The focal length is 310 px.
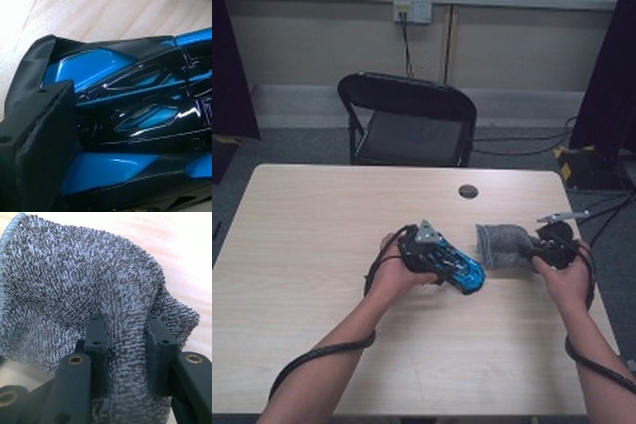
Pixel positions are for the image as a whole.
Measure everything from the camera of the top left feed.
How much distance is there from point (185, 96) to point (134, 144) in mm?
20

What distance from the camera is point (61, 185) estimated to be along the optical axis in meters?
0.09

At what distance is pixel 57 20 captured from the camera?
0.17 meters

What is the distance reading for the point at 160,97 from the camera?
0.297ft

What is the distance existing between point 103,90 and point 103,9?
9.4 cm

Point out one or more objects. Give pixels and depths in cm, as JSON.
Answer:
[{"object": "car", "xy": [177, 101], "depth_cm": 8.9}]

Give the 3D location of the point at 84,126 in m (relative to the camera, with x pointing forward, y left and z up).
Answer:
(0.093, 0.006, -0.006)

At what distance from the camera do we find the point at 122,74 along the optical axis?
9.6 cm

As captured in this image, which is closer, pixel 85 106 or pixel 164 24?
pixel 85 106

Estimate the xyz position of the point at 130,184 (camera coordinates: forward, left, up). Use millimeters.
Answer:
(85, -7, -21)

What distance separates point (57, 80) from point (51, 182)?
35mm

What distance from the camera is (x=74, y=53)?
0.341 ft

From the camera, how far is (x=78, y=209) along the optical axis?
87 millimetres

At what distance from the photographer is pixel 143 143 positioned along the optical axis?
0.09m

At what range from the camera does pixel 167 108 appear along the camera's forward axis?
3.51 inches

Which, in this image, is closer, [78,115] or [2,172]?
[2,172]

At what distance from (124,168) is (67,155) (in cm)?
1.6

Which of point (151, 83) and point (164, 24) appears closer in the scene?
point (151, 83)
